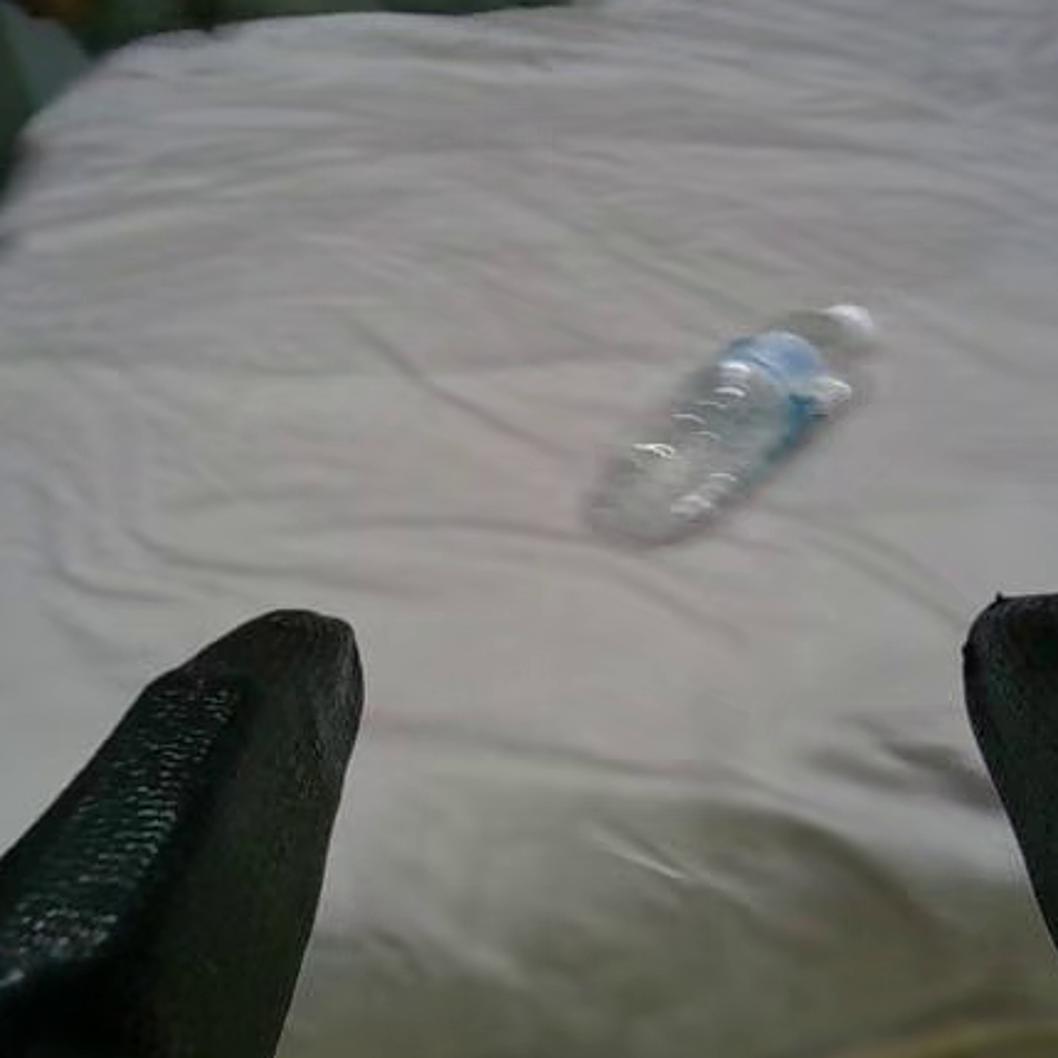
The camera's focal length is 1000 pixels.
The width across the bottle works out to 2.4 inches.
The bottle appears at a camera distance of 19.0 inches.
